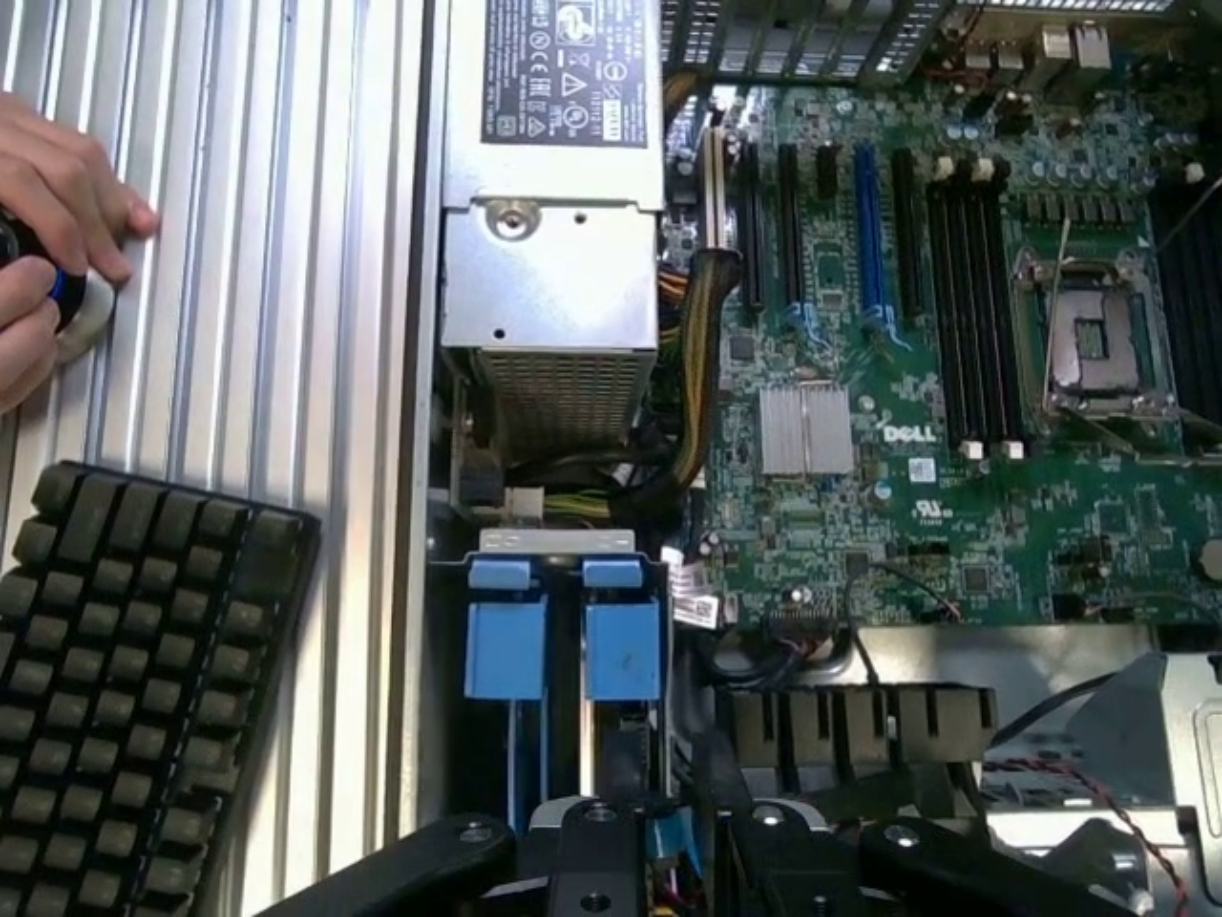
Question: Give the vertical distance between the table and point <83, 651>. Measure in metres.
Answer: about 0.039 metres

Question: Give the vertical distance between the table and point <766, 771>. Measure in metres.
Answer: about 0.095 metres

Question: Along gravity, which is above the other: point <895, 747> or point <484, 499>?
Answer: point <484, 499>

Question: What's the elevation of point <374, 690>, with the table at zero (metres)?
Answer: about 0.000 metres

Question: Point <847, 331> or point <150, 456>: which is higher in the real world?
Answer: point <847, 331>

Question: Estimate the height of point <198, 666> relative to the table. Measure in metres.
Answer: about 0.031 metres

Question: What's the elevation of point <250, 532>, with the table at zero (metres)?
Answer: about 0.035 metres

